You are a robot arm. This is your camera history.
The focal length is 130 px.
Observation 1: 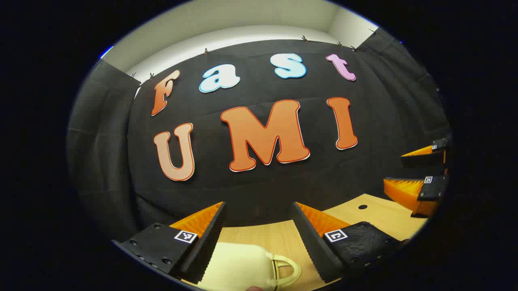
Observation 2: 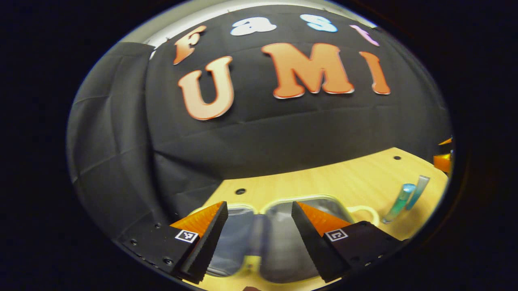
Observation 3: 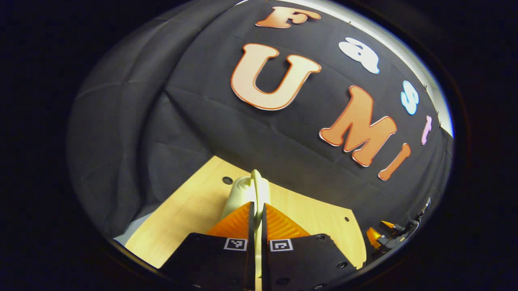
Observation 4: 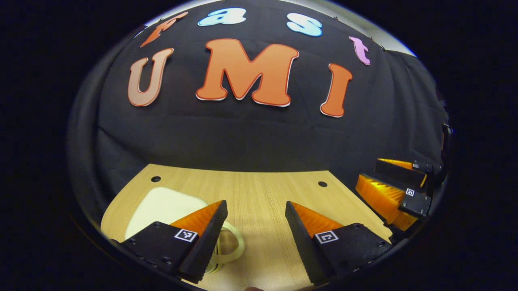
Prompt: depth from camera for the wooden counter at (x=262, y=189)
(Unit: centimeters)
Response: 58.7 cm

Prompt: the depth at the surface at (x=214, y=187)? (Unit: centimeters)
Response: 56.6 cm

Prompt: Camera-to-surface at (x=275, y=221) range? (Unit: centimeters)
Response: 40.4 cm

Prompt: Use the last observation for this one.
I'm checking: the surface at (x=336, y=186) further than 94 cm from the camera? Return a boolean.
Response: False

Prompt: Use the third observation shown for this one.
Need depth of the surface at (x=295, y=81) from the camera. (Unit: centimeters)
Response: 44.0 cm

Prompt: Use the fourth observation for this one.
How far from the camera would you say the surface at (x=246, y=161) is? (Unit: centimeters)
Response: 61.8 cm

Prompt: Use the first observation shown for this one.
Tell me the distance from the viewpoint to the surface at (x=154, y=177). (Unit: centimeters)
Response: 63.9 cm

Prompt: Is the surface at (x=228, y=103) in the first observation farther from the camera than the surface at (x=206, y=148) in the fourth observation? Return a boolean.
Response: True

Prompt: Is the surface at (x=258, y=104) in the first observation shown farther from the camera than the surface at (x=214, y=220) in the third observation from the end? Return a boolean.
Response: True

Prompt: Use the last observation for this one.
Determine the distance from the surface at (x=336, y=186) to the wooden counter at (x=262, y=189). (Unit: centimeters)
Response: 43.9 cm

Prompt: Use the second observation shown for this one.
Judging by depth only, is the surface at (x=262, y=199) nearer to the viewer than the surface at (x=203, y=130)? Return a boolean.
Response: True

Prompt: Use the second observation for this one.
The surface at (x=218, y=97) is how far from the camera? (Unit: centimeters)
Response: 54.7 cm

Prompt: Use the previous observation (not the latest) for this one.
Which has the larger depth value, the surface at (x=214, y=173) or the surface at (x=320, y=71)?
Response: The surface at (x=214, y=173)

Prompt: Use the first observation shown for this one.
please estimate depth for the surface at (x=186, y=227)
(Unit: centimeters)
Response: 7.5 cm

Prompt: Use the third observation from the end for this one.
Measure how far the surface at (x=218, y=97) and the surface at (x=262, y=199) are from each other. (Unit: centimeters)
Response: 55.7 cm

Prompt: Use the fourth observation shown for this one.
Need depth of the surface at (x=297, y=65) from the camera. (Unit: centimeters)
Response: 41.5 cm

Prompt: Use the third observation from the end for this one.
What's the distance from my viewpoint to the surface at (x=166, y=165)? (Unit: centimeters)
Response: 69.5 cm

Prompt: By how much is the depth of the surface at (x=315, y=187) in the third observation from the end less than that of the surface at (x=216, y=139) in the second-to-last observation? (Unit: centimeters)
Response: 16.4 cm

